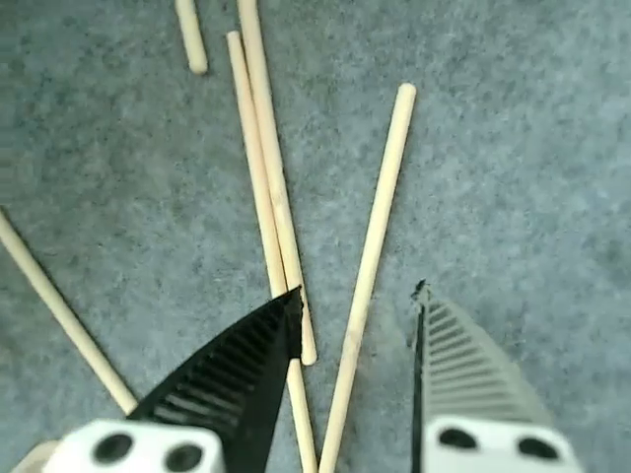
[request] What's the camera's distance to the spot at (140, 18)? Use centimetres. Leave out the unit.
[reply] 12.6
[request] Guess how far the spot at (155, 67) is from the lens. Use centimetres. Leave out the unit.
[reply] 12.8
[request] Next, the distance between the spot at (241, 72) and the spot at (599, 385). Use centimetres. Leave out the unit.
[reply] 14.8
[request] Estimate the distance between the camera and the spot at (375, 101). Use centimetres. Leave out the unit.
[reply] 12.9
